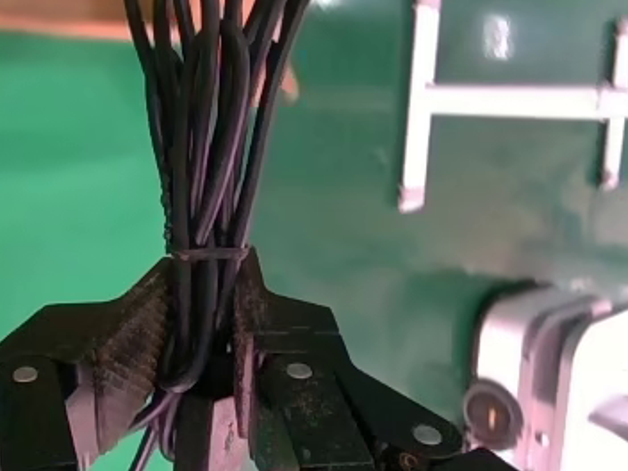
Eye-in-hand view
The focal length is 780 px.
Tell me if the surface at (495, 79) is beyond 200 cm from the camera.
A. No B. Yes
A. No
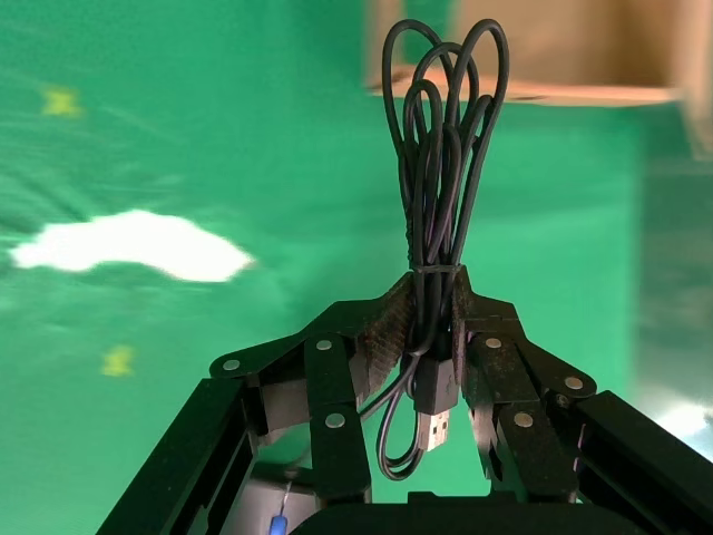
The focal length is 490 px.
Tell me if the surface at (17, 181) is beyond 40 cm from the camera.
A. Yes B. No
B. No
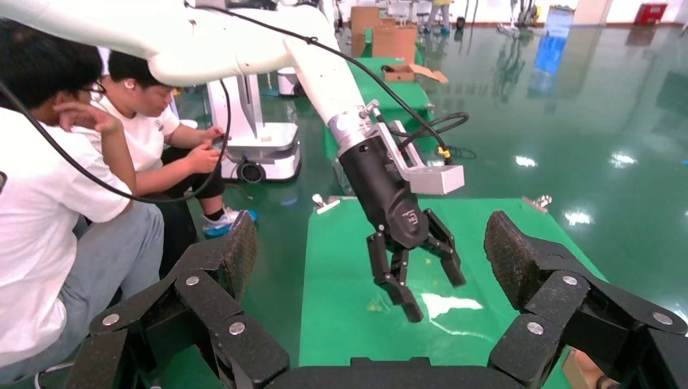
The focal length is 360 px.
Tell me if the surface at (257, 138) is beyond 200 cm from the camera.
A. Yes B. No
A. Yes
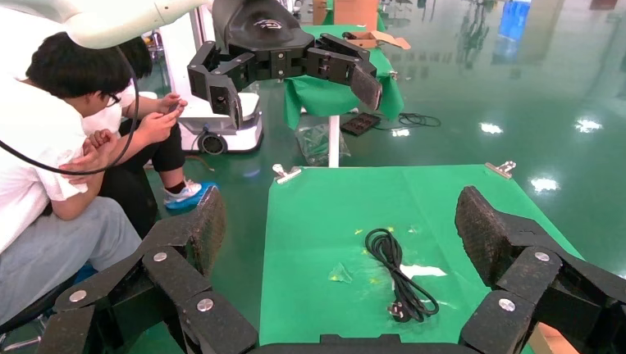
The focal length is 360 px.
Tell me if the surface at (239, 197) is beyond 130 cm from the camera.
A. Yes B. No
A. Yes
